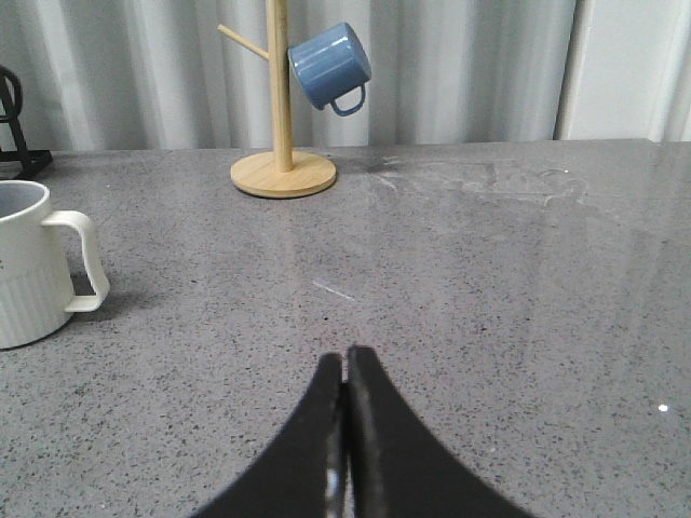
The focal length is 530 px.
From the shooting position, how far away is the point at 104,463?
0.285 meters

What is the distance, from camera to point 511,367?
34.6cm

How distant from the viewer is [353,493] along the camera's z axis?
0.092m

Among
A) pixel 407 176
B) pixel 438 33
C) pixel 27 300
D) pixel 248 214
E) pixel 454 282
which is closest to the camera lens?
pixel 27 300

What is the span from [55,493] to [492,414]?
0.777 ft

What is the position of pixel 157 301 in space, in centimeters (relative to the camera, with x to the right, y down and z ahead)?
(-14.5, 4.3, 41.9)

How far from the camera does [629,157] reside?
2.284 ft

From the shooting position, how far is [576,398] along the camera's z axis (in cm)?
32.1

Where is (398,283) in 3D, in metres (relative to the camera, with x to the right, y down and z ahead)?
(0.047, 0.030, 0.437)

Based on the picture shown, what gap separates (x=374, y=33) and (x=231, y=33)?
23.2cm

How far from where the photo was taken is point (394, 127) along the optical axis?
2.551 ft

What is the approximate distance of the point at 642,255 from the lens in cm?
47.2

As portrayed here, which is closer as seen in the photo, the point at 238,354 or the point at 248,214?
the point at 238,354

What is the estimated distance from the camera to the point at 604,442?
0.292 meters

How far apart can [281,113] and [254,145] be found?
0.181 metres

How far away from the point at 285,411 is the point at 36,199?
235 millimetres

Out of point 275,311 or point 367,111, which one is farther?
point 367,111

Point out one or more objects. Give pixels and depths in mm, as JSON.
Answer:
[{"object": "cup", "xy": [31, 264], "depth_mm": 355}, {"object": "wooden stand", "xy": [283, 162], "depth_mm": 628}]
